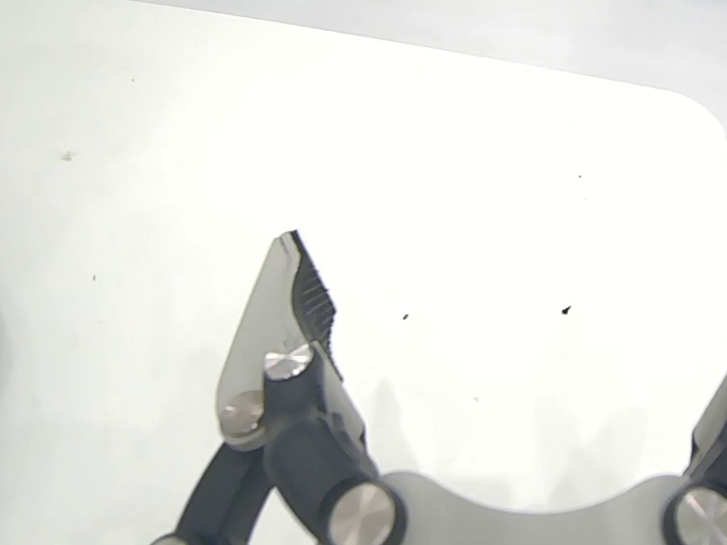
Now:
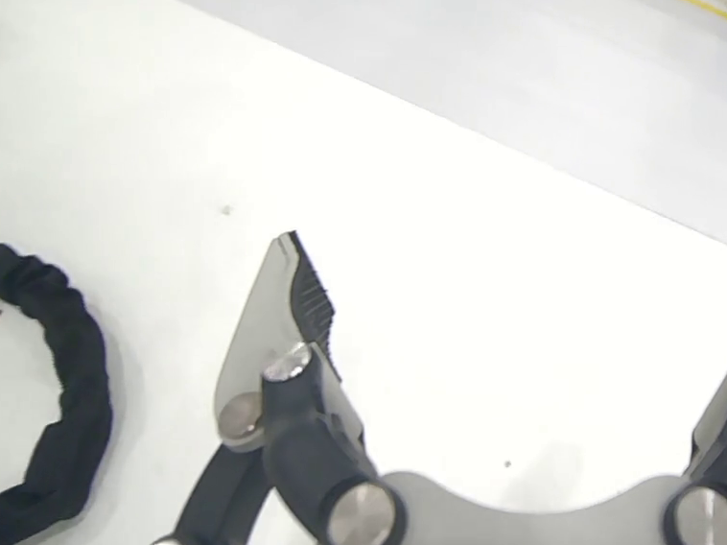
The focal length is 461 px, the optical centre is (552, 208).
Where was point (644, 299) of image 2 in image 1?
[540, 145]
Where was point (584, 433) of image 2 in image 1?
[488, 273]
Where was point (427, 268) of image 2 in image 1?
[294, 162]
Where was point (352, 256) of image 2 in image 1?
[209, 168]
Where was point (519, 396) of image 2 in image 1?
[412, 255]
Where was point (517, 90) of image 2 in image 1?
[431, 33]
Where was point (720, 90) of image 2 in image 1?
out of view
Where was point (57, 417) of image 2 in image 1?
out of view
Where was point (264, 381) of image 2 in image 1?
on the gripper
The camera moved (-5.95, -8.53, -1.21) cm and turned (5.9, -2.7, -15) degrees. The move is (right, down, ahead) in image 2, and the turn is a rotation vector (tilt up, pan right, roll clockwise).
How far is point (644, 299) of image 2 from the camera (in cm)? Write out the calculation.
Match in image 1: (540, 145)
Lens distortion: small
Corrected for the turn = (540, 145) rotated by (-5.9, 2.7, 15) degrees = (572, 194)
Parallax in y = 194 - 299 = -105 px
Pixels from centre = 194 - 208 = -14 px
Depth = (focal length * move down - pixels from centre * move ahead) / parallax = (461 * (-8.53) - (-14) * (-1.21)) / (-105) = (-3932.33 - 16.94) / (-105) = -3949.27 / (-105) = 37.6 cm
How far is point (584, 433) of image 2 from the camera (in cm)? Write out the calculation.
Match in image 1: (488, 273)
Lens distortion: small
Corrected for the turn = (488, 273) rotated by (-5.9, 2.7, 15) degrees = (488, 305)
Parallax in y = 305 - 433 = -128 px
Pixels from centre = 305 - 208 = 97 px
Depth = (focal length * move down - pixels from centre * move ahead) / parallax = (461 * (-8.53) - 97 * (-1.21)) / (-128) = (-3932.33 - (-117.37)) / (-128) = -3814.96 / (-128) = 29.8 cm
